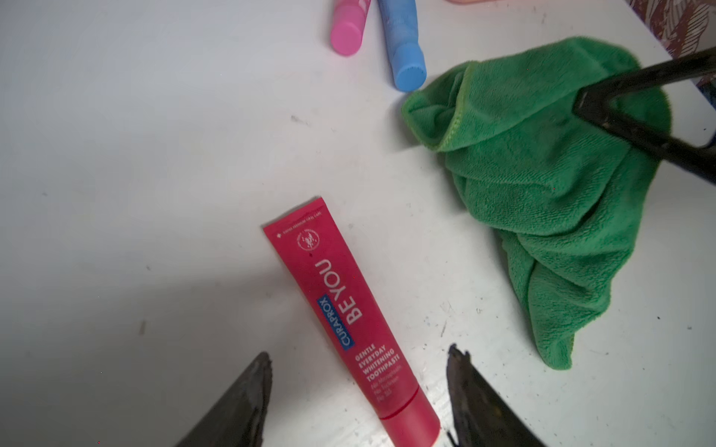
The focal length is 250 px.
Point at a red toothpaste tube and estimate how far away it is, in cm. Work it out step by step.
Position in the image: (340, 310)
Edges: (332, 343), (383, 316)
Apparent size = √((383 − 332)² + (343 − 316)²) = 58 px
Physical size ≈ 3.4 cm
Distance = focal length × physical size ÷ apparent size = 250 × 3.4 ÷ 58 = 14.7 cm
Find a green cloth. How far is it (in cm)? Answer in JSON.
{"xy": [542, 194], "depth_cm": 14.9}
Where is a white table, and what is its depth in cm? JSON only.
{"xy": [135, 155], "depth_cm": 17.1}
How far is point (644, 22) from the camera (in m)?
0.377
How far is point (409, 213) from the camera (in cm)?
19.6
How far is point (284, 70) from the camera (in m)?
0.214
